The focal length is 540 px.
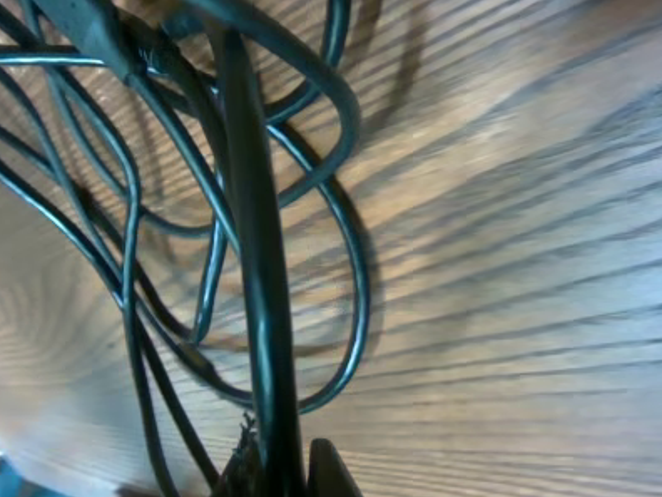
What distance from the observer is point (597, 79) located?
10.1cm

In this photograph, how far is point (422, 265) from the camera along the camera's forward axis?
0.15m

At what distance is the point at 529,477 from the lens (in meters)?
0.17

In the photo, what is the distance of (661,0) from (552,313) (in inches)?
2.77

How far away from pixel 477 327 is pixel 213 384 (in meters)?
0.13

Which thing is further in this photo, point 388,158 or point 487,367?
point 487,367

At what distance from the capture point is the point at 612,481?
6.06 inches

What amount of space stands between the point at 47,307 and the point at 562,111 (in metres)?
0.30

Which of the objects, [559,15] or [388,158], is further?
[388,158]

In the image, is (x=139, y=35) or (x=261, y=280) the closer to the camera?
(x=261, y=280)

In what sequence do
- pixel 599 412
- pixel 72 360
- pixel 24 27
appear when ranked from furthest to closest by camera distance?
pixel 72 360 > pixel 24 27 > pixel 599 412

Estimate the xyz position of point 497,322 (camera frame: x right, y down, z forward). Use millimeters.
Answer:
(43, 19, 144)

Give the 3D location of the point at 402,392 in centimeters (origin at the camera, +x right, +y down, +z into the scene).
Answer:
(2.3, 4.8, 18.0)

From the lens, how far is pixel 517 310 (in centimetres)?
13.8

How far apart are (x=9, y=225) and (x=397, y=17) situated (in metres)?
0.24

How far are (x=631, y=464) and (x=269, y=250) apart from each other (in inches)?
5.08

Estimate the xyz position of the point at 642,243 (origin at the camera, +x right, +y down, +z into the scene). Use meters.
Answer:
(0.063, -0.001, 0.113)

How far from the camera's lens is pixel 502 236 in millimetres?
129

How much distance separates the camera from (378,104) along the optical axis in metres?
0.13

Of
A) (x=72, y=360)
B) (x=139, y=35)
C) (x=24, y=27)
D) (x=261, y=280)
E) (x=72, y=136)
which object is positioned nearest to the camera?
(x=261, y=280)

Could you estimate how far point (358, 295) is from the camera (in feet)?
0.52

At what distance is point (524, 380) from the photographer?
150 mm

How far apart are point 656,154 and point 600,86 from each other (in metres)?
0.02
